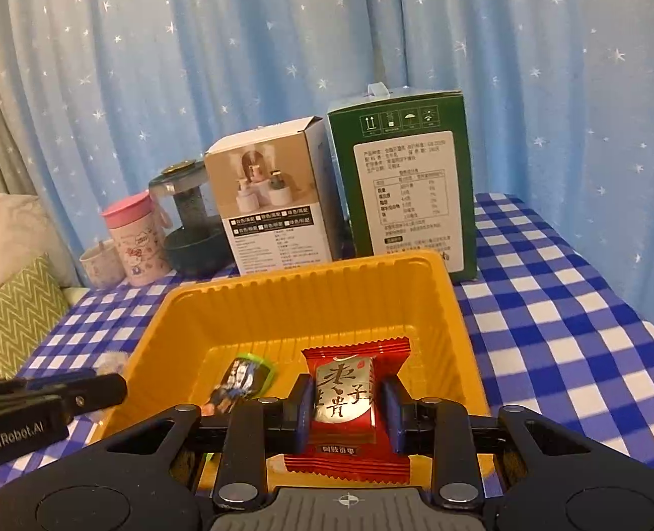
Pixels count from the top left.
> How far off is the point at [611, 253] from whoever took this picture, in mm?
approximately 611 mm
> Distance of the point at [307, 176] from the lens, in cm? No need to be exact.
approximately 43 cm
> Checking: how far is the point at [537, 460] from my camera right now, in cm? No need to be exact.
approximately 6 cm
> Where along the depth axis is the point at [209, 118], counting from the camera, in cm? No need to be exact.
approximately 75 cm
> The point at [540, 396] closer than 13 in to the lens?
yes
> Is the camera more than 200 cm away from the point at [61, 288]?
no
